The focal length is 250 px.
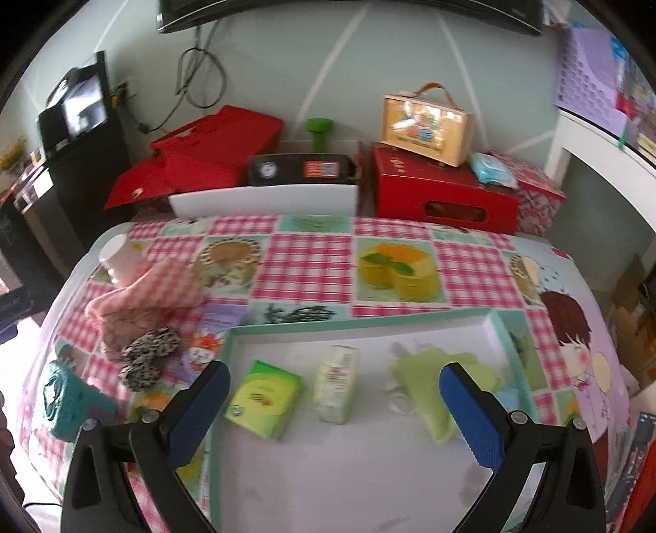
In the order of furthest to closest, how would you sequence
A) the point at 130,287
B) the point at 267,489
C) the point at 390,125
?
the point at 390,125
the point at 130,287
the point at 267,489

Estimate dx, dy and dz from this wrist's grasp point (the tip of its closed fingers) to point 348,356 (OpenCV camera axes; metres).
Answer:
(0.010, 0.010, 0.043)

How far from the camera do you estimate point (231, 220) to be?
396 mm

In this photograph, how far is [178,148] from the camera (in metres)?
0.377

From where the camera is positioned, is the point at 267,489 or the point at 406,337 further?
the point at 406,337

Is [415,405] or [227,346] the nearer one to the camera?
[415,405]

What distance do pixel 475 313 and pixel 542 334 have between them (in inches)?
4.81

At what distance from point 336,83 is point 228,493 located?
2.553ft

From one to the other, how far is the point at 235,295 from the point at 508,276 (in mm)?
379

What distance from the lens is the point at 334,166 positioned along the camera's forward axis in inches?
15.77

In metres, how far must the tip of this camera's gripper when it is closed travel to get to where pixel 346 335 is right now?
0.120

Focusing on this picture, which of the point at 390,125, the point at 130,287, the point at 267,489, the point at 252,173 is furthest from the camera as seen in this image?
the point at 390,125

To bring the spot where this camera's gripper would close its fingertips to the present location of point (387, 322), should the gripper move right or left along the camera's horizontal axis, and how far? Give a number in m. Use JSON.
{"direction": "right", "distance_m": 0.052}

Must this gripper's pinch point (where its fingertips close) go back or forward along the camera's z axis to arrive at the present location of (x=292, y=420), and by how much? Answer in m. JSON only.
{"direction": "forward", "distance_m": 0.069}

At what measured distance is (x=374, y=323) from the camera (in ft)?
0.784

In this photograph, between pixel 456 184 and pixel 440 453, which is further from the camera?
pixel 456 184

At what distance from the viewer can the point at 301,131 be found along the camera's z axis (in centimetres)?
59.0

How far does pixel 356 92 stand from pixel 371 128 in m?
0.112

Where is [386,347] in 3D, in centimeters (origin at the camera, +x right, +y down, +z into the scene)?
(5.4, 5.8, 24.4)

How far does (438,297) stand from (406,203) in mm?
234

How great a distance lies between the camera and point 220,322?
0.254 m

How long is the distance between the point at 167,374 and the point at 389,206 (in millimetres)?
442

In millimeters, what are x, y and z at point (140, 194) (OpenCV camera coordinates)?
(-478, -234, 458)

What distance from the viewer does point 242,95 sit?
0.507 meters

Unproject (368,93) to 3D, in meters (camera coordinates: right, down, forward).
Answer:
(0.092, -0.498, 0.495)

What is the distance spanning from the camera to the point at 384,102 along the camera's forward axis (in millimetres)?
446

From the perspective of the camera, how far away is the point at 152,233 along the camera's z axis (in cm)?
39.0
